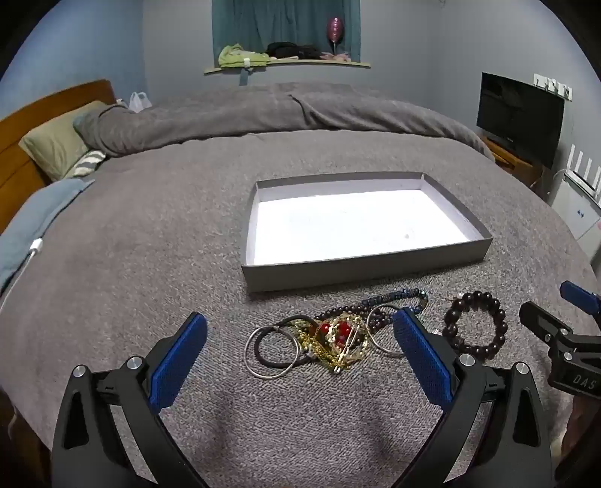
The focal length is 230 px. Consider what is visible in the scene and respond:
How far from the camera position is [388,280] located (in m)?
0.224

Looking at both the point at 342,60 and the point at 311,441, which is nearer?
the point at 311,441

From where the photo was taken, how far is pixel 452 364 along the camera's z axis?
62 mm

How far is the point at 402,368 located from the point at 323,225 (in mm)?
202

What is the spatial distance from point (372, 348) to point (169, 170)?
608 mm

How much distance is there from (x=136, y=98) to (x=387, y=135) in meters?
2.122

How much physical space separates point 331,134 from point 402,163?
0.904 feet

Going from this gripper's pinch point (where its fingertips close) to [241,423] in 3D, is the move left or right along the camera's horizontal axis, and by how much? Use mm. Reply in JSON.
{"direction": "left", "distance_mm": 43}

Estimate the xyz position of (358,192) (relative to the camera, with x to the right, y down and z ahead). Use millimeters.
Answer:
(95, -92, 366)

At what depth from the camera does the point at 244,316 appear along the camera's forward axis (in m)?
0.201

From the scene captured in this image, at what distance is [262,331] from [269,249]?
0.109 metres

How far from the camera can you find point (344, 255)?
0.853ft

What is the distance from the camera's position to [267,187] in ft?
1.143

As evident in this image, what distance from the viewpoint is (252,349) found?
17.6 centimetres

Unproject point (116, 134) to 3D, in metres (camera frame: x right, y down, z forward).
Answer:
(-0.846, -0.519, 0.710)

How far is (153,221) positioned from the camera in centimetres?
34.5

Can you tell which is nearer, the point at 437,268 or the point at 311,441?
the point at 311,441

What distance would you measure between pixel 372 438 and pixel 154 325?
220mm

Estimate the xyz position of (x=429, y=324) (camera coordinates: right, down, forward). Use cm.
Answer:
(11.7, 7.0, 17.9)

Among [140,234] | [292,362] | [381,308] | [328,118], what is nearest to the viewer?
[292,362]

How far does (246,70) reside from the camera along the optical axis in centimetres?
167.0

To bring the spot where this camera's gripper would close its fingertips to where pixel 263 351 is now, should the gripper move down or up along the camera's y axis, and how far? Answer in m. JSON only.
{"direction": "down", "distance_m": 0.049}

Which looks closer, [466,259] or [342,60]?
[466,259]

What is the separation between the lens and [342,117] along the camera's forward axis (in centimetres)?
69.6

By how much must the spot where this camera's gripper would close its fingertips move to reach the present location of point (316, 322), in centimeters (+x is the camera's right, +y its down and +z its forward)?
(1.3, 2.4, 4.5)

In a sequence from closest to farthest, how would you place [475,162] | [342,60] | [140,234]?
[140,234], [475,162], [342,60]

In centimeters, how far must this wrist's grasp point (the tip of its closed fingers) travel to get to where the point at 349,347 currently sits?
6.3
